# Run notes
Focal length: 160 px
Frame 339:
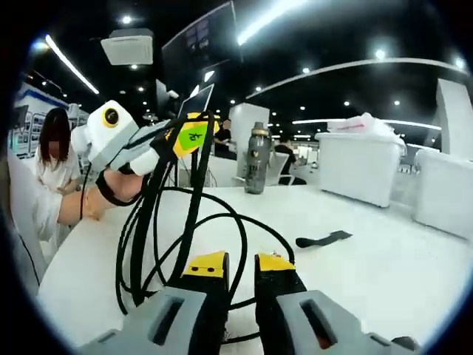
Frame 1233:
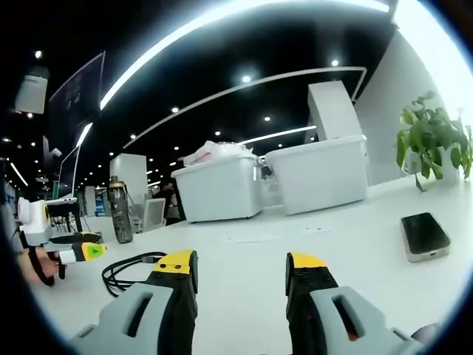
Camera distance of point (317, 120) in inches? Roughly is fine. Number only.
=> 105
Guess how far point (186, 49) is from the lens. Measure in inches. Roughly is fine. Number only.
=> 65
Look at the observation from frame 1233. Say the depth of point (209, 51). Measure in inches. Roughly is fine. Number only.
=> 70
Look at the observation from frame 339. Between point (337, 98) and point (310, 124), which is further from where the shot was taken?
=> point (310, 124)
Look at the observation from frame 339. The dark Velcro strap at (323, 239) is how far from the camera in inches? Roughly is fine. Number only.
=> 9
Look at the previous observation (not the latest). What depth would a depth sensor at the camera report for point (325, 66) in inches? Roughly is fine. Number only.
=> 88
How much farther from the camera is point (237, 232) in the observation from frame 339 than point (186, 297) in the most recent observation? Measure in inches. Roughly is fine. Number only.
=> 8
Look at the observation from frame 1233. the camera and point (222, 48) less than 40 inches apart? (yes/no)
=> No.
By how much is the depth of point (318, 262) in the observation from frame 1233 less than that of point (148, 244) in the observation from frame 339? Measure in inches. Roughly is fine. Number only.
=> 4
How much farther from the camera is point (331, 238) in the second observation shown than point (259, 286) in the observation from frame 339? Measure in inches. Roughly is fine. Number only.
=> 7
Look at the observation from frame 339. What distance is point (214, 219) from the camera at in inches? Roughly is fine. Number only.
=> 12
